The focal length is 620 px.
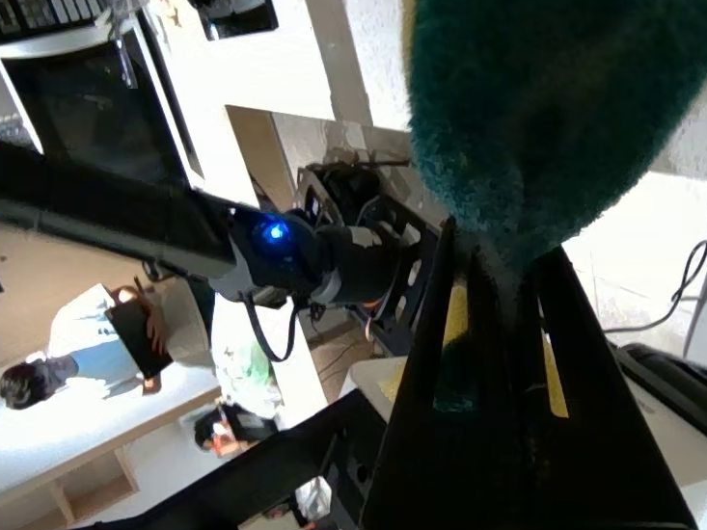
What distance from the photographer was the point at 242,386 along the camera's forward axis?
1735 mm

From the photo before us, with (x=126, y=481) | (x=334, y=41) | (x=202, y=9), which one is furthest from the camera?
(x=126, y=481)

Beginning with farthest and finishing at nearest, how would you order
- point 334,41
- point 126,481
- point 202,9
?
point 126,481 → point 202,9 → point 334,41

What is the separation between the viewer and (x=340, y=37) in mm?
599

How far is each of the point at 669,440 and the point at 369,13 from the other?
413 millimetres

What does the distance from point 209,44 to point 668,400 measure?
2.832ft

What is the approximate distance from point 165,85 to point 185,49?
0.227m

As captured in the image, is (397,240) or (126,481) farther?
(126,481)

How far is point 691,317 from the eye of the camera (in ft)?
3.702

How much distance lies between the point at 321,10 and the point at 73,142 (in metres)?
0.906

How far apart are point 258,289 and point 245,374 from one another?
3.814ft

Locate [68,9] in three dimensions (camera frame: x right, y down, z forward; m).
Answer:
(-0.525, -0.479, 1.223)

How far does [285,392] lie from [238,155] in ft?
2.367

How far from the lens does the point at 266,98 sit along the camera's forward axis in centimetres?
88.5

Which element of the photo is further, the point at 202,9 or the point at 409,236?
the point at 202,9

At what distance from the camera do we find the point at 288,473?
338 millimetres

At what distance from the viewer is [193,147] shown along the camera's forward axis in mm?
1454

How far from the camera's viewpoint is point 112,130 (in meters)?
1.376

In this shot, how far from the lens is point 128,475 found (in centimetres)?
499.1

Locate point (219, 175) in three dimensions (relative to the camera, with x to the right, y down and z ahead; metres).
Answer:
(-0.286, -0.196, 1.398)

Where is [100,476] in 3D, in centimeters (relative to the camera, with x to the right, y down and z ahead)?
(-182.6, 154.6, 485.4)

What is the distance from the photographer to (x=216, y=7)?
89.8 centimetres
